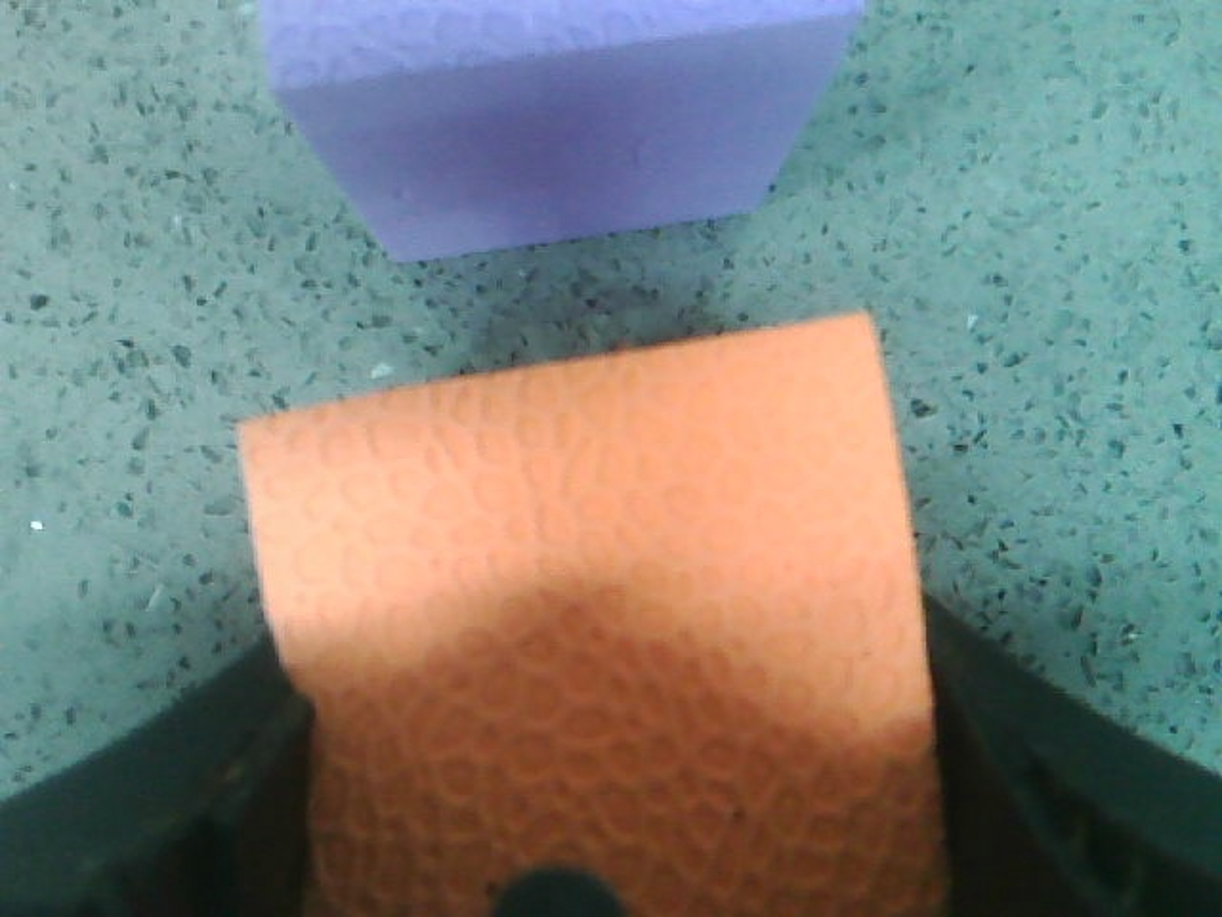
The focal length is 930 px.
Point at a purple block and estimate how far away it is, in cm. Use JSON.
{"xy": [482, 125], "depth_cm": 10.3}
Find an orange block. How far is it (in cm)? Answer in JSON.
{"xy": [596, 619], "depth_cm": 8.5}
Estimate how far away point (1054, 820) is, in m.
0.072
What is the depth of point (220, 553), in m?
0.143
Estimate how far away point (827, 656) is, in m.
0.086
